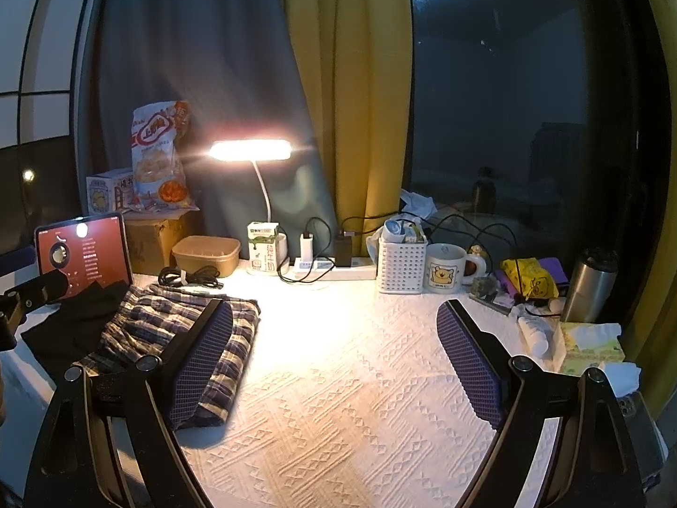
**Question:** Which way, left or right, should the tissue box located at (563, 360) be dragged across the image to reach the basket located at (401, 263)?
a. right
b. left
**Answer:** b. left

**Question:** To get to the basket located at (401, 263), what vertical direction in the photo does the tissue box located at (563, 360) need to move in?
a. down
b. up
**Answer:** b. up

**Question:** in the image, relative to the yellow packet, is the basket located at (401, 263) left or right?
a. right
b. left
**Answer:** b. left

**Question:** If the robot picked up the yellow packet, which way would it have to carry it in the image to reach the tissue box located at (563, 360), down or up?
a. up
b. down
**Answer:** b. down

